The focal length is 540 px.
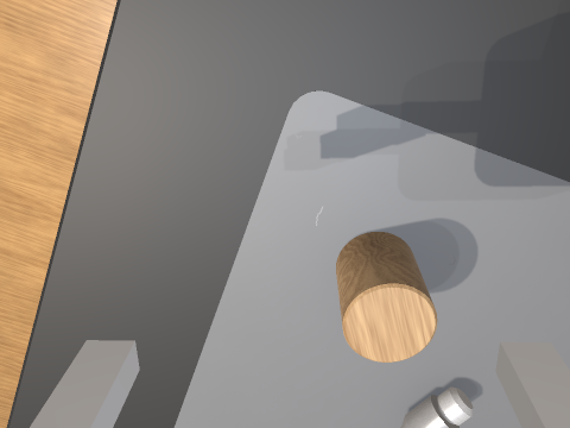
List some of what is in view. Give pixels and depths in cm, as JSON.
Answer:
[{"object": "cylinder", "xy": [384, 299], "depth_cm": 22.3}, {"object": "plug", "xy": [441, 410], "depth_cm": 29.2}]

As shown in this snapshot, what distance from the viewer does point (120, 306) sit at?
11.38 inches

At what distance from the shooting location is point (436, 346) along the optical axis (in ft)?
0.96

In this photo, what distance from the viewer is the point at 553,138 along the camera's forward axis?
246mm

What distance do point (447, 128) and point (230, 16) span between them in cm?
10.8

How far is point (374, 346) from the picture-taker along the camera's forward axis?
23.2 cm

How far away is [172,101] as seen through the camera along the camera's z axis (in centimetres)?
24.5

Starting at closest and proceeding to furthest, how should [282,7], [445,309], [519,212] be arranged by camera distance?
[282,7] < [519,212] < [445,309]

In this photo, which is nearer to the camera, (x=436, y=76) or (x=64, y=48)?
(x=436, y=76)

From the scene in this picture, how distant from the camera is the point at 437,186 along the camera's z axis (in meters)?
0.26

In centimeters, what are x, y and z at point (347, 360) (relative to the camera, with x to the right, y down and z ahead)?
(3.4, 8.1, 29.9)

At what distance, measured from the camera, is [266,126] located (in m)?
0.25

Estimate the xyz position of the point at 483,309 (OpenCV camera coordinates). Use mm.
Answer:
(105, 50, 284)

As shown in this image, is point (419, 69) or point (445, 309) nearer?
point (419, 69)

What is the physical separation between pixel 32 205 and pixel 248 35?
0.91 meters

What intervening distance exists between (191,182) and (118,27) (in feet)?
0.24

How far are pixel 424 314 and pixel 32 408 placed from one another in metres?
0.23

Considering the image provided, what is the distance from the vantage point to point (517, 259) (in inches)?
10.69
